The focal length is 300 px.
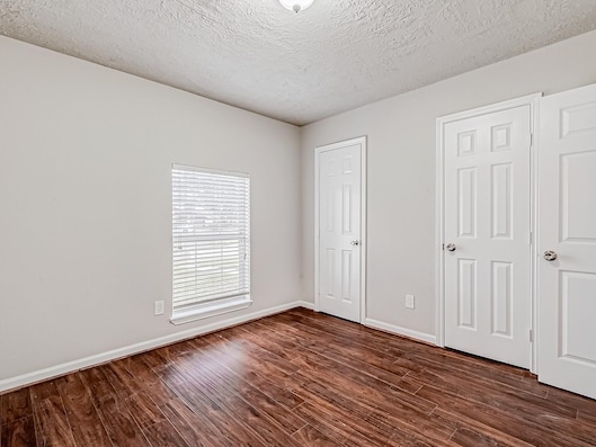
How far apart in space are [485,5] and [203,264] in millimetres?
3199

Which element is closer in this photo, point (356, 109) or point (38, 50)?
point (38, 50)

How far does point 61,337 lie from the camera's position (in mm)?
2395

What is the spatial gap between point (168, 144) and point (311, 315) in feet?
8.64

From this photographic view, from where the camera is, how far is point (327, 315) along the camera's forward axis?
3954 millimetres

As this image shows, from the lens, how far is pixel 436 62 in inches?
103

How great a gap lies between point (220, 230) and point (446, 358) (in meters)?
2.59

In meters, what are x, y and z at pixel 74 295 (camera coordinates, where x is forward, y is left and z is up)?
(2.47, 1.85, -0.60)

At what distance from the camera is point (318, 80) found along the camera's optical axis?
2924mm

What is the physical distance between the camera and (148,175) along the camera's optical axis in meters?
2.88

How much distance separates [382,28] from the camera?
2.15 m

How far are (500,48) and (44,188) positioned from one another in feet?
12.3

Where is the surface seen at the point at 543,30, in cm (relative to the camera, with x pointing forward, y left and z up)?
(222, -175, 138)

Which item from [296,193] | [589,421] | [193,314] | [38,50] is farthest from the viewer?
[296,193]

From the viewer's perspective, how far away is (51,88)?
7.75ft

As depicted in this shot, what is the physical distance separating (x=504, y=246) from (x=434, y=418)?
5.05ft

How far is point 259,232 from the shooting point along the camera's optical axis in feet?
12.6

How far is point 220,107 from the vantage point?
11.3 ft

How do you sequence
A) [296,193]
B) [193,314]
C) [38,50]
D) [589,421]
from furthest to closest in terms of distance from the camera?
[296,193] > [193,314] > [38,50] > [589,421]

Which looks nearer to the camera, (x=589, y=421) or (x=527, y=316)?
(x=589, y=421)

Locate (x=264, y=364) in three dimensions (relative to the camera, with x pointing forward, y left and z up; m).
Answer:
(2.58, 0.29, -1.20)

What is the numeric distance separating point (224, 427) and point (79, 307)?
163cm

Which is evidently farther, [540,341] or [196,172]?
[196,172]
